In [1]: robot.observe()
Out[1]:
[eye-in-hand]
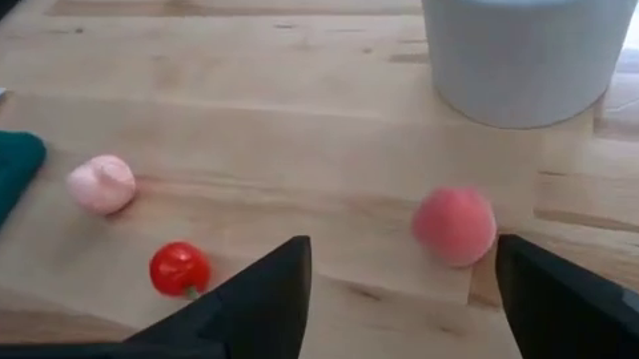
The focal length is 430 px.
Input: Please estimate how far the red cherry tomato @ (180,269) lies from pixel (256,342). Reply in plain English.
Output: That's roughly 5.6 inches.
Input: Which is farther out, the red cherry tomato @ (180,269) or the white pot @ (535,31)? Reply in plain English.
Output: The farther one is the red cherry tomato.
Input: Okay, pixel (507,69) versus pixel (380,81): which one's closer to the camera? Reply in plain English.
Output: pixel (507,69)
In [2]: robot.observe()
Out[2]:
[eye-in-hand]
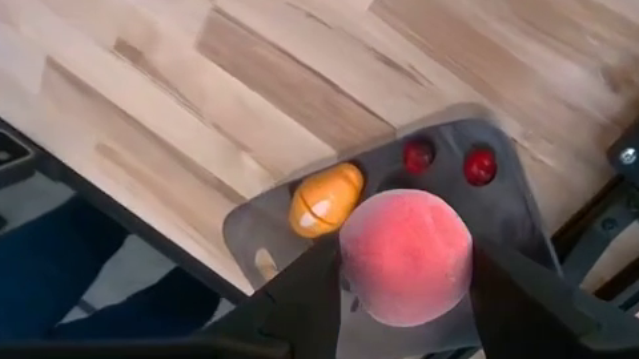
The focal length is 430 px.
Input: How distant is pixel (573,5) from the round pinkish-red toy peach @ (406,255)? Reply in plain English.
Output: Somewhere around 9.4 inches.
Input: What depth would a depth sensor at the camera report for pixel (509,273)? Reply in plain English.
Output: The camera is 3.0 inches from pixel (509,273).
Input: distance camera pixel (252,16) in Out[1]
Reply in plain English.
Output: Looks like 12.9 inches.
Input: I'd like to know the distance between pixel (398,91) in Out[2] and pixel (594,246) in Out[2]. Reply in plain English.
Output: Approximately 6.7 inches.
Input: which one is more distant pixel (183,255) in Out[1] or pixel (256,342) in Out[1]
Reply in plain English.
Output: Pixel (183,255) in Out[1] is the farther one.
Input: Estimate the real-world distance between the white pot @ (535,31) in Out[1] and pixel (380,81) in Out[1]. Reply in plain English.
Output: Close to 4.2 inches.
